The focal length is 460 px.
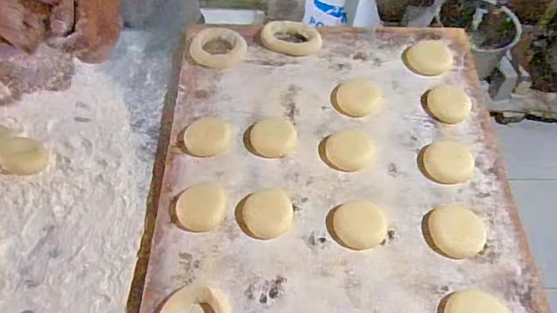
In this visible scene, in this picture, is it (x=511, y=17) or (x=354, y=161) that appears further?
(x=511, y=17)

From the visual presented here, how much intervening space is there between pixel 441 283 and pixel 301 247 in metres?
0.156

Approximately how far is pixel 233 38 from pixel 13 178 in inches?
13.74

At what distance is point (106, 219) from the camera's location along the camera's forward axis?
55.1 cm

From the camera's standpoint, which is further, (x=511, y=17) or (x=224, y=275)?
(x=511, y=17)

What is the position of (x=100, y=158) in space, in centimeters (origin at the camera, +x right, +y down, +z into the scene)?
(-23.2, 0.3, 59.7)

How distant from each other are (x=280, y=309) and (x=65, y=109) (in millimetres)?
410

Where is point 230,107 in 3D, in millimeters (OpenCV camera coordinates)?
(-66, -68, 625)

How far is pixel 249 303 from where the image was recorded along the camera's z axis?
47.7 cm

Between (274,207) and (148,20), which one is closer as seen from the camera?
(274,207)

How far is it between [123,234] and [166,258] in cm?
7.4

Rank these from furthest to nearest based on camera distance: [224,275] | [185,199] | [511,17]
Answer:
1. [511,17]
2. [185,199]
3. [224,275]

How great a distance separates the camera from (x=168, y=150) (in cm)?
58.7

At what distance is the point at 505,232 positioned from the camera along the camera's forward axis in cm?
52.5

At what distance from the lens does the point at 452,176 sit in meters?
0.563

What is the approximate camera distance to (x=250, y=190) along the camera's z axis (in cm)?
55.1

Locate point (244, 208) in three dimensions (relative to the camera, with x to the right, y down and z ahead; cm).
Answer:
(-4.0, 6.2, 53.5)

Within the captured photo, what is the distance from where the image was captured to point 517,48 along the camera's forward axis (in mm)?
1744

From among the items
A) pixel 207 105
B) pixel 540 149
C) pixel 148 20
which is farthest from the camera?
pixel 540 149

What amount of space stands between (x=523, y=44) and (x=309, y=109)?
4.781ft

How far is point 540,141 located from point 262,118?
5.155 feet

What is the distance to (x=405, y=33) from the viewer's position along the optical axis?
0.709 m

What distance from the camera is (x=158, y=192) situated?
56.0cm
